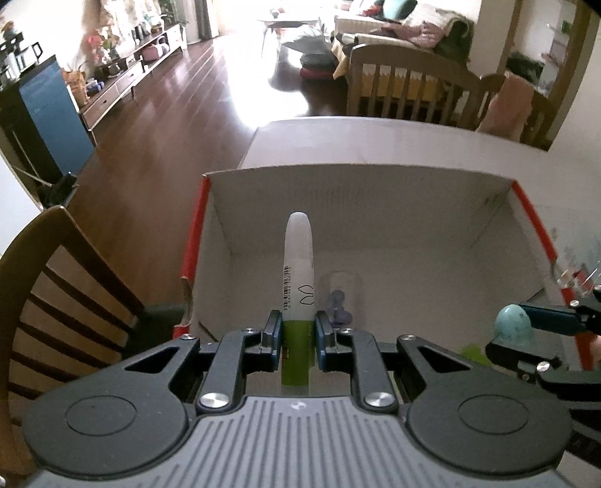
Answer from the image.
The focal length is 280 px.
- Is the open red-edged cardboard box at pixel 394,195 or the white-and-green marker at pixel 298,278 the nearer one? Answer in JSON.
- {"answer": "white-and-green marker"}
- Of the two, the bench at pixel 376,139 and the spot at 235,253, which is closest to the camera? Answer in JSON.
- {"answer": "spot at 235,253"}
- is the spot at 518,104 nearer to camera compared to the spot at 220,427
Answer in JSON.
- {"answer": false}
